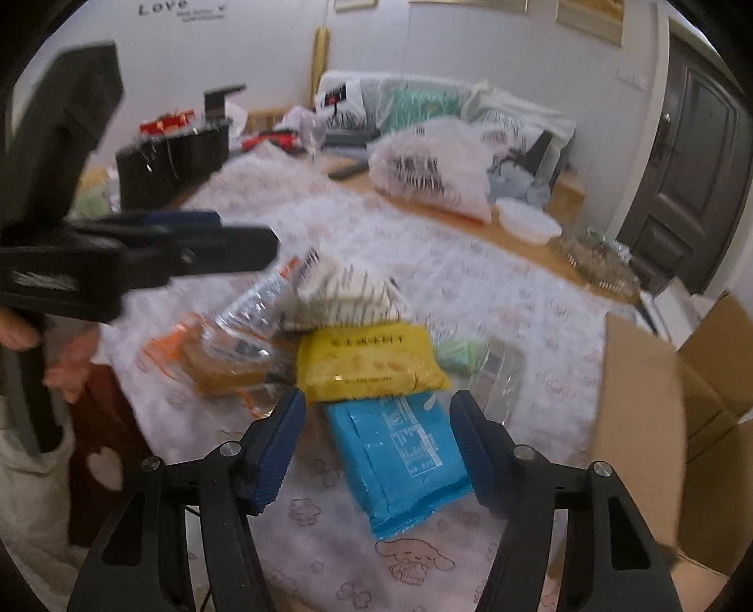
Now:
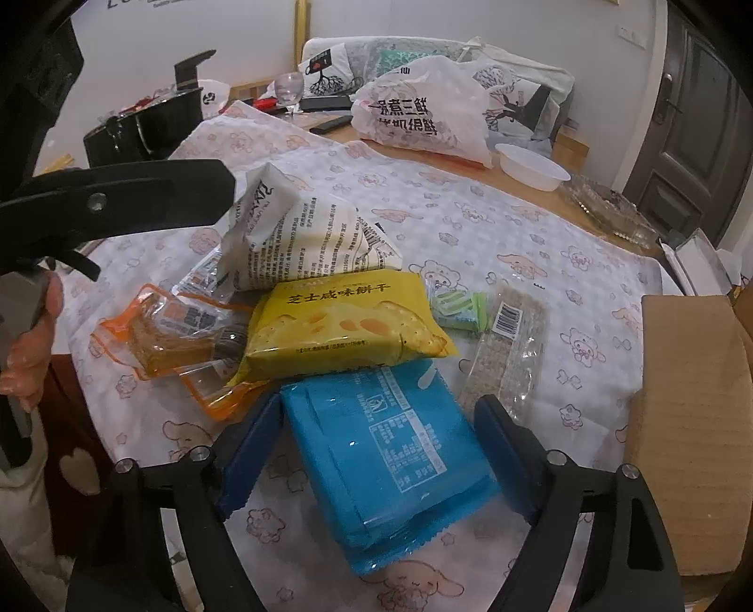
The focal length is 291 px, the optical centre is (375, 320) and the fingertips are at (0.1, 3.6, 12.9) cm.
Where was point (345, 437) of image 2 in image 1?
[375, 440]
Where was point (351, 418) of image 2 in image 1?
[378, 428]
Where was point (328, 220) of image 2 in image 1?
[362, 283]
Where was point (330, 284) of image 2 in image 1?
[361, 333]
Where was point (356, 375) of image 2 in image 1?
[381, 400]
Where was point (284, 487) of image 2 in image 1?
[321, 482]
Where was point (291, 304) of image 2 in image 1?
[333, 346]
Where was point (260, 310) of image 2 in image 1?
[306, 348]
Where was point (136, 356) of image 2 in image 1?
[190, 375]
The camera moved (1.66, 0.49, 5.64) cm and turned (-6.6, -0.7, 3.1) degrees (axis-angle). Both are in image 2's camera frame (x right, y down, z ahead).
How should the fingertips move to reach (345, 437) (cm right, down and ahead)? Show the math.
Same point in image 1: (375, 440)
Lens distortion: small
Without the rotation = (375, 440) rotated by (6.6, 0.7, -3.1) degrees = (384, 402)
Shift in x = 384 - 345 = 39 px
Pixels from centre = 384 - 375 = 9 px
Depth = (focal length × move right - pixels from centre × move ahead) / shift = (291 × 1.66 - 9 × 5.64) / 39 = (483.06 - 50.76) / 39 = 432.3 / 39 = 11.1 cm
Right of the camera ≈ -1.2 cm
Down from the camera ≈ 4.8 cm
Offset = (right, down, depth) - fingertips = (-1.2, 4.8, 11.1) - (0.1, 3.6, 12.9) = (-1.3, 1.2, -1.8) cm
Would the fingertips close on that exact spot? yes
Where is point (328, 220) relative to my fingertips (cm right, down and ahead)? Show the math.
Same point in image 1: (362, 283)
Lens distortion: too large to triangulate
Depth by eye ≈ 15.4 cm
Right of the camera ≈ -2.6 cm
Down from the camera ≈ -5.6 cm
Offset = (right, down, depth) - fingertips = (-2.6, -5.6, 15.4) - (0.1, 3.6, 12.9) = (-2.7, -9.2, 2.5) cm
Would the fingertips close on that exact spot? no
